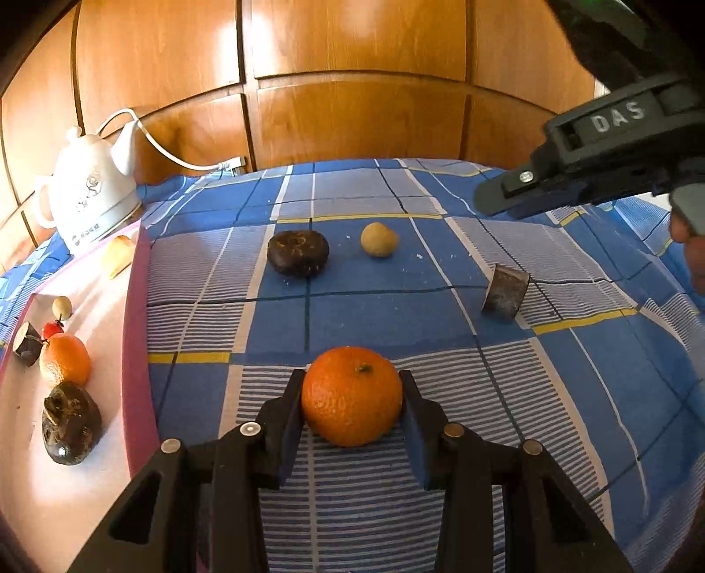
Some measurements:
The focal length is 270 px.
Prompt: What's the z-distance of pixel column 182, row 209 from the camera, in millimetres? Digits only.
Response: 287

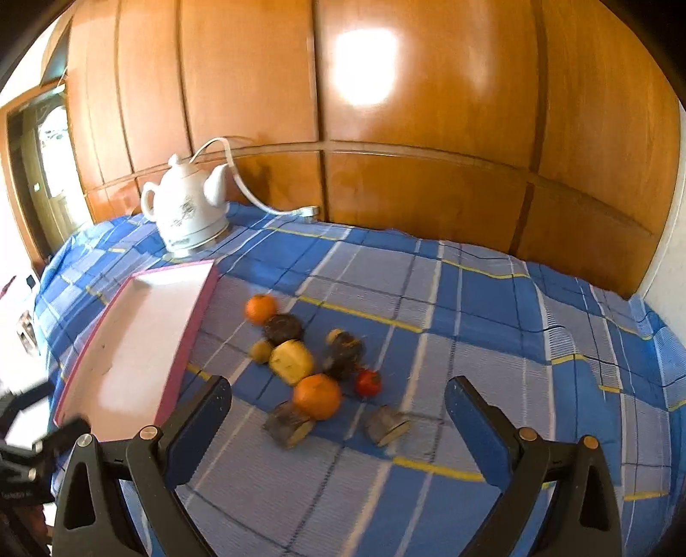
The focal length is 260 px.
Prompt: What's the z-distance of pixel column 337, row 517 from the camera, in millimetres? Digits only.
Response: 154

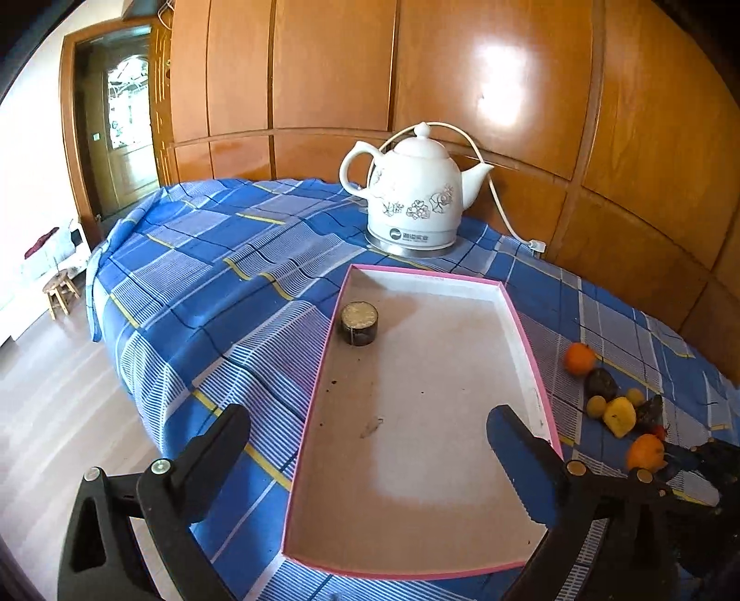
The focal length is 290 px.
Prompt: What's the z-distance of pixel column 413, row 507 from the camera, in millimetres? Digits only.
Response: 164

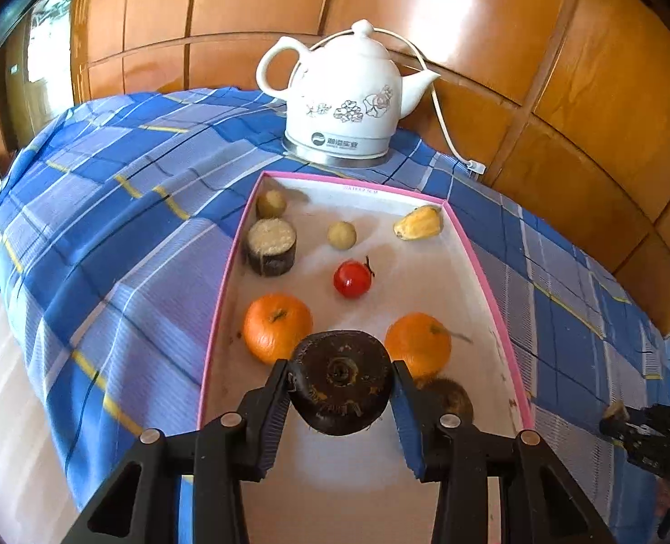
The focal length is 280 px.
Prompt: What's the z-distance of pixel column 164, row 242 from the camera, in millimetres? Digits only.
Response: 208

